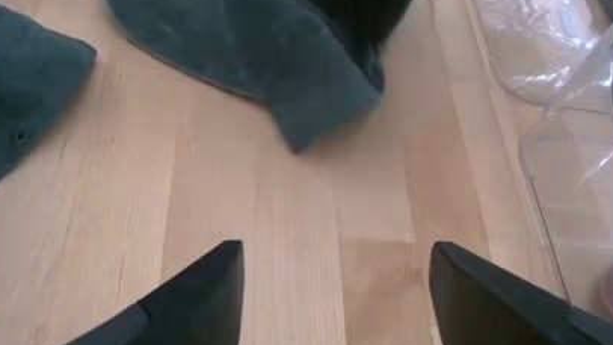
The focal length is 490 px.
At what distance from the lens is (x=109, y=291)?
0.764 ft

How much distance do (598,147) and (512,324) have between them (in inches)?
14.10

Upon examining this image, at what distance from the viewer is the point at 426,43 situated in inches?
15.37

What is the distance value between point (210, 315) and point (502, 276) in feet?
0.17

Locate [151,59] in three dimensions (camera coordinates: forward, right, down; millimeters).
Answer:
(314, -100, -72)

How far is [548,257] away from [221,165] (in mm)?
213

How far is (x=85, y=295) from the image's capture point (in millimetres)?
229

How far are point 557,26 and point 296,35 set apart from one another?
0.935ft

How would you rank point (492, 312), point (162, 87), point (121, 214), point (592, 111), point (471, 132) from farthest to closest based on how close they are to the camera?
point (592, 111) > point (471, 132) > point (162, 87) > point (121, 214) > point (492, 312)

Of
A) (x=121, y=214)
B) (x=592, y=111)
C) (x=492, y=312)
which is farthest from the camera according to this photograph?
(x=592, y=111)

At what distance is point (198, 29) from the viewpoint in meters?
0.31

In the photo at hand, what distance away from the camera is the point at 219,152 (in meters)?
0.29

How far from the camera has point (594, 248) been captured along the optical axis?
324 mm

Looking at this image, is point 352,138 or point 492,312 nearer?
point 492,312

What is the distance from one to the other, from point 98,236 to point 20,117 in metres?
0.08

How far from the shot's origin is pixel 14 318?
216mm

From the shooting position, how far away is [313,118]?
29.5 cm

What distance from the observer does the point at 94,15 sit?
0.32 metres

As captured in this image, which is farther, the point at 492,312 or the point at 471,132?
the point at 471,132

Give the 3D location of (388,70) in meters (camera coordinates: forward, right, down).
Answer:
(0.363, 0.060, -0.074)

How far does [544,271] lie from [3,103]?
12.83 inches

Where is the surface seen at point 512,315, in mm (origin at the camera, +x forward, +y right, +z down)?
(75, 31, 22)

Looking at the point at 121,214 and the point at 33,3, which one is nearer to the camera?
the point at 121,214
